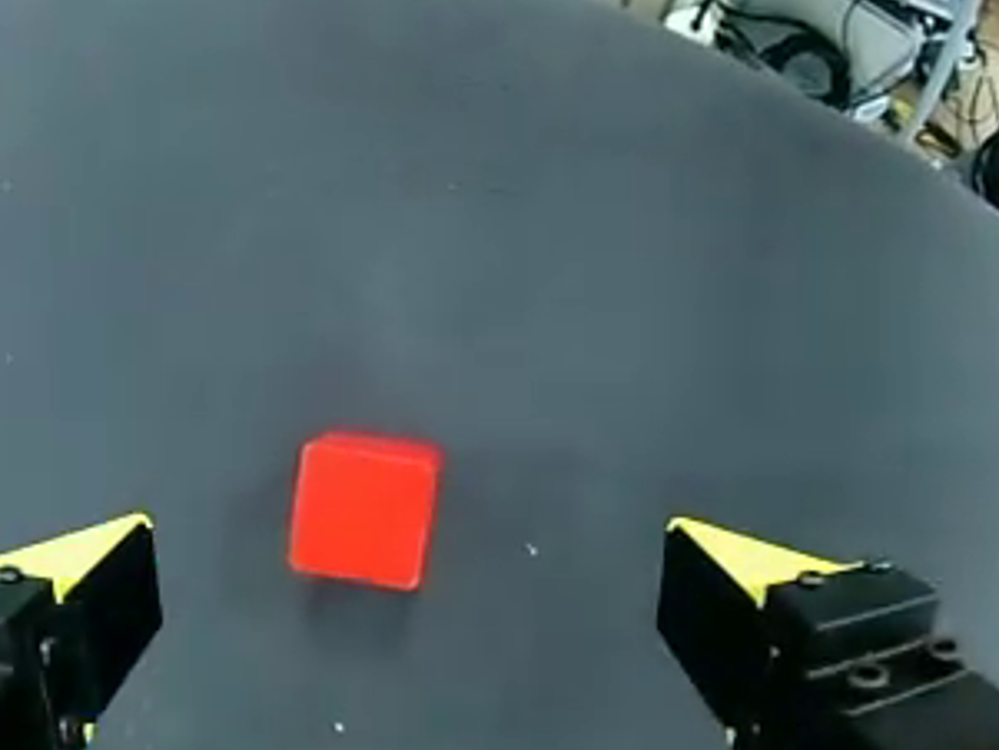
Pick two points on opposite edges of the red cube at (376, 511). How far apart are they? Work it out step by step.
Real size: about 3.1 cm
Edges: (294, 498), (432, 520)
Size in pixels = sqrt((432 - 294)^2 + (520 - 498)^2) = 140 px
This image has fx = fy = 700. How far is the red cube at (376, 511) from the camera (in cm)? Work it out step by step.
Depth = focal length * real size / size in pixels = 700 * 3.1 / 140 = 15.5 cm
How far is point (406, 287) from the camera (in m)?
0.186
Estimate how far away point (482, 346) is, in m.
0.182
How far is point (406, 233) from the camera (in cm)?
18.8
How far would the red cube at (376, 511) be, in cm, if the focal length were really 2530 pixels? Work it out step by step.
Depth = focal length * real size / size in pixels = 2530 * 3.1 / 140 = 56.0 cm
